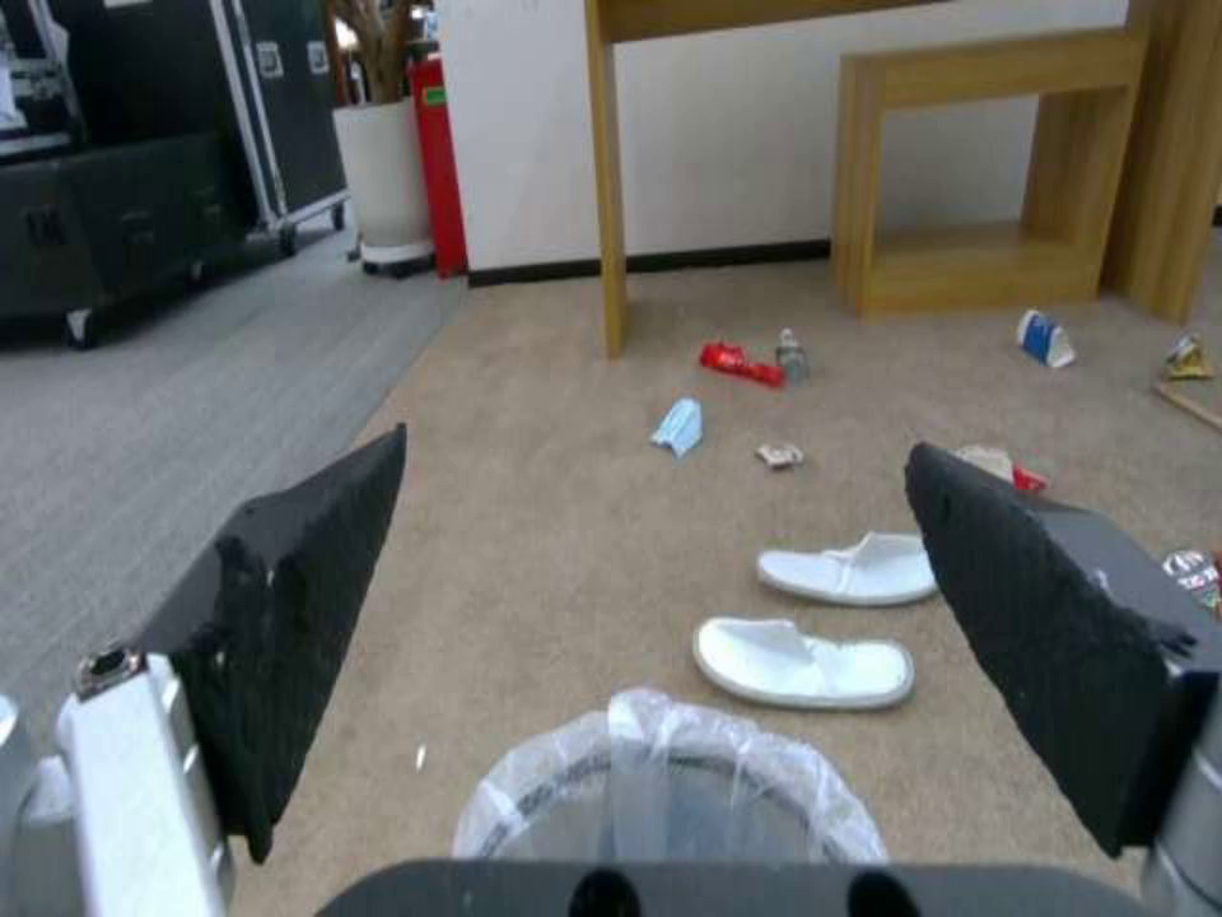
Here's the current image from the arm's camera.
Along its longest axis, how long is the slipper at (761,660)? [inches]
10.1
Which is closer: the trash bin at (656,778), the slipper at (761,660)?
trash bin
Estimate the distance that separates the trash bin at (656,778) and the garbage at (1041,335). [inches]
53.2
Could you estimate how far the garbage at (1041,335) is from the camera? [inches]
52.1
